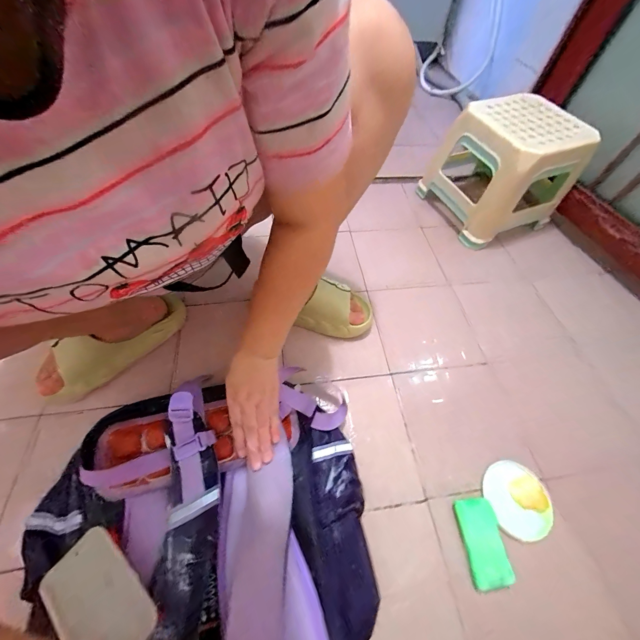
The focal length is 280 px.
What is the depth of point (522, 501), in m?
0.422
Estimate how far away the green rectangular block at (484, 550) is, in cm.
39.1
